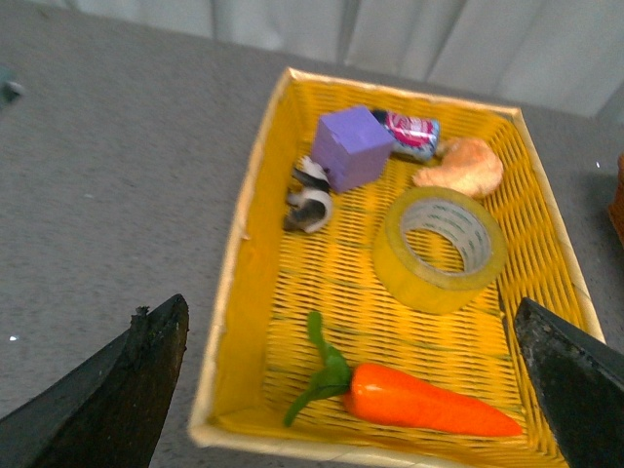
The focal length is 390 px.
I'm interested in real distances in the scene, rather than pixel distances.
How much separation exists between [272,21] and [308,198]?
0.329 metres

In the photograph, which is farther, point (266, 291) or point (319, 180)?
point (319, 180)

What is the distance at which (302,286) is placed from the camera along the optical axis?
34.8 cm

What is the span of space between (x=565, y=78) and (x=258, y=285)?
1.777ft

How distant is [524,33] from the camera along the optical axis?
19.88 inches

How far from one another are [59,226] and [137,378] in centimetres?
35.2

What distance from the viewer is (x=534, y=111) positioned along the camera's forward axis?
1.905 feet

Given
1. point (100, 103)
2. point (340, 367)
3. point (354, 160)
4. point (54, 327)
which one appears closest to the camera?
point (340, 367)

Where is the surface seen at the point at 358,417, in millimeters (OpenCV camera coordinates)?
(33, 127, 276)

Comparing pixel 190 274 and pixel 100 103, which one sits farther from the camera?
pixel 100 103

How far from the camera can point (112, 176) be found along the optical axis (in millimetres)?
403

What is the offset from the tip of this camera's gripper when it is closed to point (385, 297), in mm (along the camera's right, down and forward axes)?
(57, 35, 253)

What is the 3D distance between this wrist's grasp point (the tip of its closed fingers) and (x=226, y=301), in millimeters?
174

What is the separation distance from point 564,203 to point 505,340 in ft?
0.743

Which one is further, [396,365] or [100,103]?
[100,103]

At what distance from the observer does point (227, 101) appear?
1.624 feet

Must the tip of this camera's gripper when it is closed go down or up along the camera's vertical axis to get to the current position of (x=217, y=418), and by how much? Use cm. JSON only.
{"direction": "down", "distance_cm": 8.5}

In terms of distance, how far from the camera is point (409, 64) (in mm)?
568

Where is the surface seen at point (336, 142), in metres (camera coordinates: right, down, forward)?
(0.024, -0.093, 0.375)

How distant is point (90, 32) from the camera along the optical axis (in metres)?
0.544

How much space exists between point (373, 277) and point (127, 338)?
0.999 feet

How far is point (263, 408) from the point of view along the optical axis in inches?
10.84

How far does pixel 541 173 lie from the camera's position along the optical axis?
0.393 meters

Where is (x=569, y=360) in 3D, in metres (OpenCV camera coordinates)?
(0.054, 0.025, 0.081)

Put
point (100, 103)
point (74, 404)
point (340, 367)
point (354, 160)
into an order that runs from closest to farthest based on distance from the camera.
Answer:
point (74, 404)
point (340, 367)
point (354, 160)
point (100, 103)

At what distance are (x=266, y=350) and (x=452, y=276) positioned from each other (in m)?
0.162

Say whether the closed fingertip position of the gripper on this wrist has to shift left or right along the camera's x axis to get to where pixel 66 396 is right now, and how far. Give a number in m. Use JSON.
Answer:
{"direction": "left", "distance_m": 0.052}
